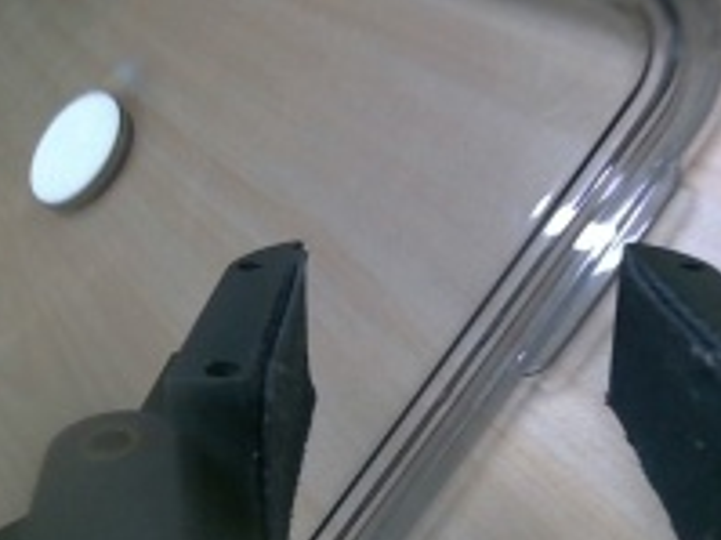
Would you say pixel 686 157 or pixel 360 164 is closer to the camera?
pixel 686 157

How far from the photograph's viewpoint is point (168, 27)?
0.23 m

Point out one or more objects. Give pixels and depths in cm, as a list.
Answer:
- disc (77, 150): 22.1 cm

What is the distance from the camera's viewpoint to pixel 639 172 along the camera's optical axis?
13.0 cm

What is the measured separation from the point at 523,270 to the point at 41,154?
159 mm

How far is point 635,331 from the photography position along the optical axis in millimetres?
87

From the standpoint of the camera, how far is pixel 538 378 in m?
0.13

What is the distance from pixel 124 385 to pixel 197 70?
87mm

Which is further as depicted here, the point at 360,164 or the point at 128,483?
the point at 360,164

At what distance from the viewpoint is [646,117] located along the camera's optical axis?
132 millimetres

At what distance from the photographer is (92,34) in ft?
0.83

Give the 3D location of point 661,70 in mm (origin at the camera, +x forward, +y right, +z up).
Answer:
(134, 52, 35)

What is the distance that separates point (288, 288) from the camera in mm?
91

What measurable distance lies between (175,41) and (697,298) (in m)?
0.18

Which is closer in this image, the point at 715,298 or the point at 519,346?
the point at 715,298

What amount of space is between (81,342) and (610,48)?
139 mm

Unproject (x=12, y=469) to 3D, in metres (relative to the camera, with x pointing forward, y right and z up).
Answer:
(0.191, -0.082, -0.047)

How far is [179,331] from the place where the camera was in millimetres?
178
